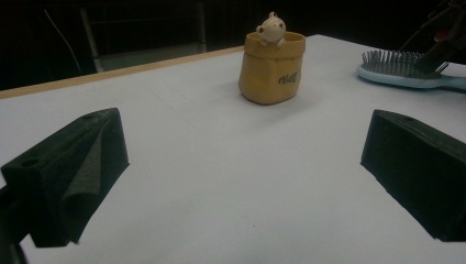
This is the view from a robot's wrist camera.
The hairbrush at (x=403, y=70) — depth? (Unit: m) about 0.364 meters
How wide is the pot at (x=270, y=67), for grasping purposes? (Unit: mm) about 75 millimeters
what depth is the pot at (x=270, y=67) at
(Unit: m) about 0.284 meters
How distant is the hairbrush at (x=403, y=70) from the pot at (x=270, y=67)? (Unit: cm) about 23.2 centimeters
